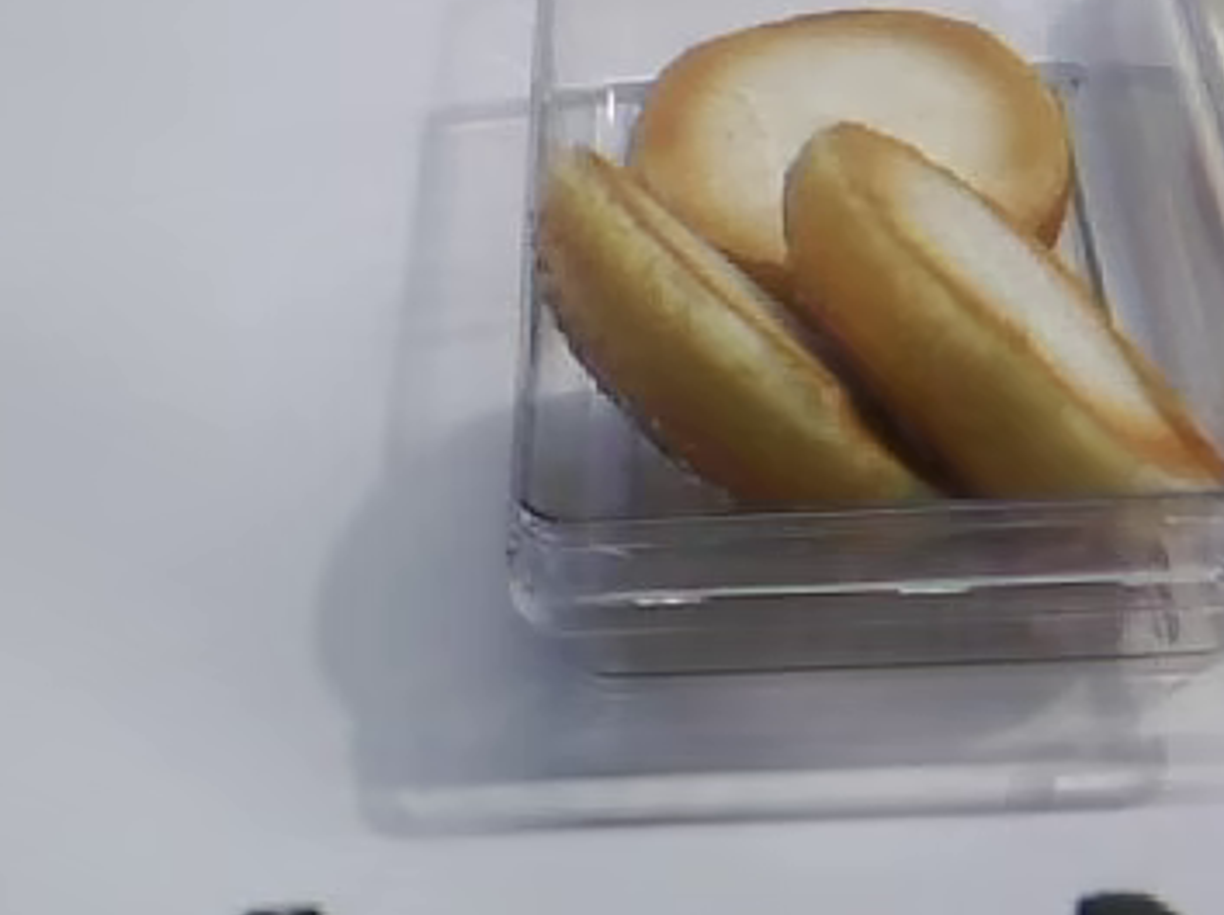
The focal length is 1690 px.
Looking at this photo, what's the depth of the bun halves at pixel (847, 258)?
roughly 0.287 m
